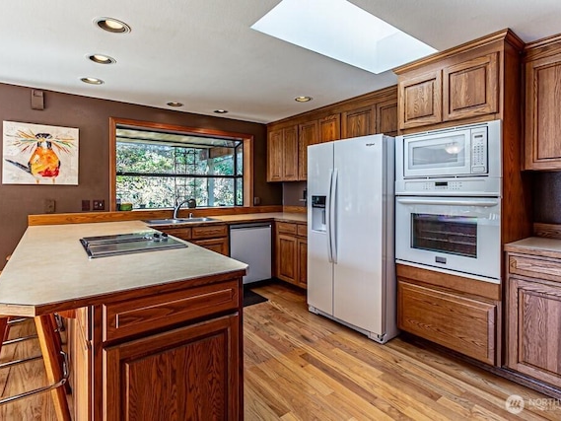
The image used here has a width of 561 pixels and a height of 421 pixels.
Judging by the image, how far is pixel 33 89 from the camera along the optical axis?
3206 mm

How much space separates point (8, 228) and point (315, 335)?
9.88ft

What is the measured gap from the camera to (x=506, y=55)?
2052 mm

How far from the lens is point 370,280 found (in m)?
2.64

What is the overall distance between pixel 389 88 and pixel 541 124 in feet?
4.54

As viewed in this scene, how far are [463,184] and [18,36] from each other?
3.05 metres

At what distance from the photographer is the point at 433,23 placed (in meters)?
1.92

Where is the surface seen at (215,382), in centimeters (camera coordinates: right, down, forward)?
(-26, 70, 135)

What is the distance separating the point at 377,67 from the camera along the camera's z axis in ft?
8.92

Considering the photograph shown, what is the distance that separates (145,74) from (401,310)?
113 inches

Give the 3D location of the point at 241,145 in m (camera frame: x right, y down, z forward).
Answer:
(-0.57, -0.94, 4.79)

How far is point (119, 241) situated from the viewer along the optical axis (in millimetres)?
2136

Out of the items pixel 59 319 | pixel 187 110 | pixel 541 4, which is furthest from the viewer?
pixel 187 110

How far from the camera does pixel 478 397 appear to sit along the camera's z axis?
6.27 ft

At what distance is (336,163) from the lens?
9.51 ft

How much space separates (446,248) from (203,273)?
1.77 meters

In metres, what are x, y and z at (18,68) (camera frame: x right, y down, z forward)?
(-2.11, -1.15, 2.71)

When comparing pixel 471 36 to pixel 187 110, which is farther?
pixel 187 110

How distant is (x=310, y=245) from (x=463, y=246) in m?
1.41

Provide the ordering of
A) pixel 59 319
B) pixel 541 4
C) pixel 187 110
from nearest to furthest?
1. pixel 541 4
2. pixel 59 319
3. pixel 187 110

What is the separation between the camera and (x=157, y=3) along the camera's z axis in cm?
176

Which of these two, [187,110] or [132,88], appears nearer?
[132,88]

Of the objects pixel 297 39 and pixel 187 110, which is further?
pixel 187 110
